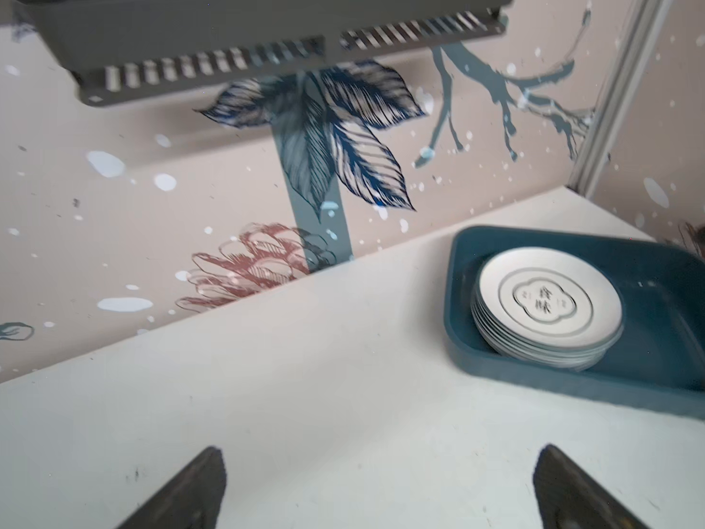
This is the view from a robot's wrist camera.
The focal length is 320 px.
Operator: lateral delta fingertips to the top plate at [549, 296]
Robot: 9.6 in to the right
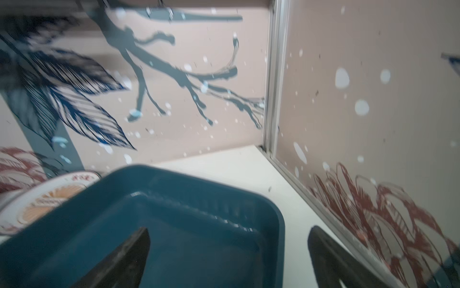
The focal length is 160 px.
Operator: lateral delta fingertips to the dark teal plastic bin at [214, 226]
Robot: 1.0 in to the left
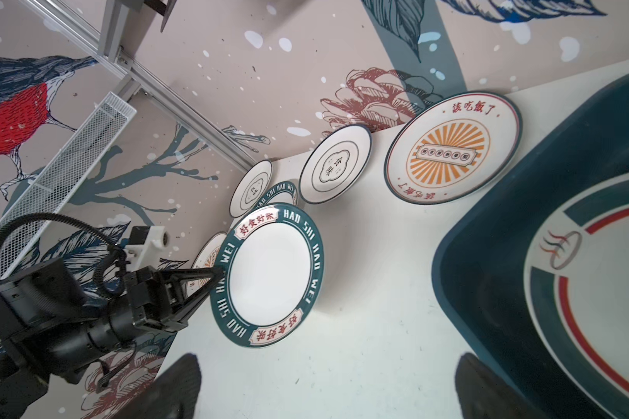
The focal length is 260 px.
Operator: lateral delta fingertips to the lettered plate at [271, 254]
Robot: 3.0 in to the left
